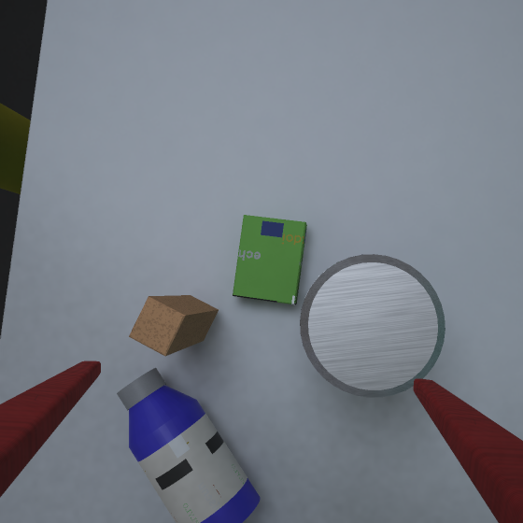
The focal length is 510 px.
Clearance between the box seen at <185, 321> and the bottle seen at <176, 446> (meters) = 0.03
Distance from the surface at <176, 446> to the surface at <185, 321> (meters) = 0.09
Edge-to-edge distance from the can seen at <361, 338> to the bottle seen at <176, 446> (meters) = 0.09
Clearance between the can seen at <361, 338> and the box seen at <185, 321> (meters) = 0.06
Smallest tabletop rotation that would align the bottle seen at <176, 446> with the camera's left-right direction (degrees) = 55
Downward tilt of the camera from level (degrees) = 82
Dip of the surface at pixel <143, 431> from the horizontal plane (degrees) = 33
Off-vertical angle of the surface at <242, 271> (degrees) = 89
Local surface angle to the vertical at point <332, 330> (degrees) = 90
